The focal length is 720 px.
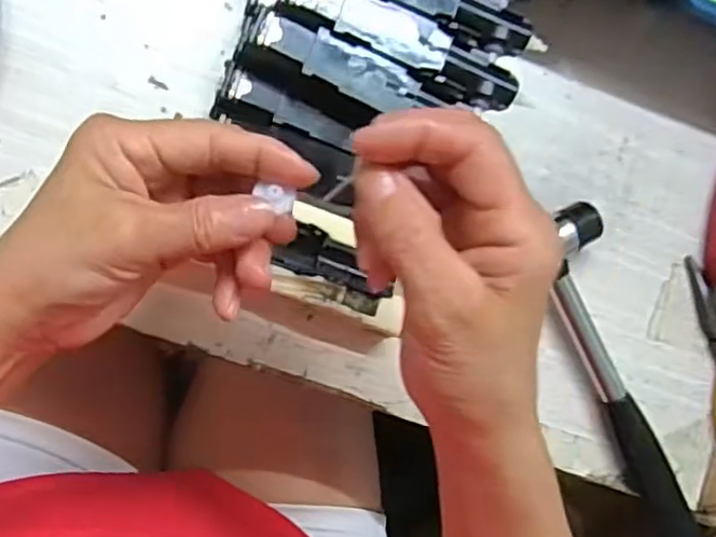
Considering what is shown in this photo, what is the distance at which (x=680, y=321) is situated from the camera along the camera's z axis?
16.67 inches

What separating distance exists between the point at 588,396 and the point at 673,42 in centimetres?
20.2

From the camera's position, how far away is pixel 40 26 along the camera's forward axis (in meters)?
0.335

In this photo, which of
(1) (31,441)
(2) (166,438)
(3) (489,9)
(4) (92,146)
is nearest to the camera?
(4) (92,146)

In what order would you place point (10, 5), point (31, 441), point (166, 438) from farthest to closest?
point (166, 438), point (31, 441), point (10, 5)

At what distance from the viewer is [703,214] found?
43.0 cm

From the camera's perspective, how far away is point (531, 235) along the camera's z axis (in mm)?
235

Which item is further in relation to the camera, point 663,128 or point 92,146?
point 663,128

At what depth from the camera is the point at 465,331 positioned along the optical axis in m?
0.231

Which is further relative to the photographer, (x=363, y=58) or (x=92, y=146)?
(x=363, y=58)

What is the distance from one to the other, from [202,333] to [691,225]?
0.277 metres

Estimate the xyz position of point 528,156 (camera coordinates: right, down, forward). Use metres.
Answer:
(0.087, -0.057, 0.403)

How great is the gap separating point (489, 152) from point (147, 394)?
374mm

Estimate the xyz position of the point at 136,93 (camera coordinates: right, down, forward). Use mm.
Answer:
(-110, -85, 349)

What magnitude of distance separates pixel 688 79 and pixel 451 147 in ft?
0.875

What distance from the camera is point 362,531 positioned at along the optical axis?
0.471 m

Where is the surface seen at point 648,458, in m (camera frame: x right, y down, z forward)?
(0.155, 0.105, 0.404)

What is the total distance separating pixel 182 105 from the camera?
0.352 metres

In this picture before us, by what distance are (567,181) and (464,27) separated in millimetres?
104

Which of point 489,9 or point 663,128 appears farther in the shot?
point 663,128

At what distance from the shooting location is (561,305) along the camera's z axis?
39.3 cm

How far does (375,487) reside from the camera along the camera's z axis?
0.496m

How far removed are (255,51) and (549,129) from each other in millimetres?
165
